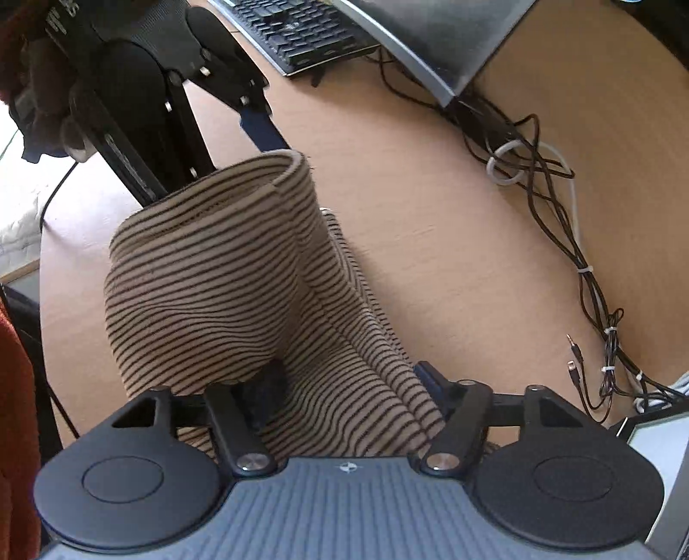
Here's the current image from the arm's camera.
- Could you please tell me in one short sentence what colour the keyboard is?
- The keyboard is black.
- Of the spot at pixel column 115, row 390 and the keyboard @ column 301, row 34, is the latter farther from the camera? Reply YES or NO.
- YES
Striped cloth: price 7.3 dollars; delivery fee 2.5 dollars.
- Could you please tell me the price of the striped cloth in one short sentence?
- The striped cloth is priced at 7.3 dollars.
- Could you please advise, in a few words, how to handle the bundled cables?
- Lift gently, without tugging.
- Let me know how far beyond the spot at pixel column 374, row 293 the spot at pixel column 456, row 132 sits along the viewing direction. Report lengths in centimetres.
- 11.3 cm
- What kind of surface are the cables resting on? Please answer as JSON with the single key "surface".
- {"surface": "table"}
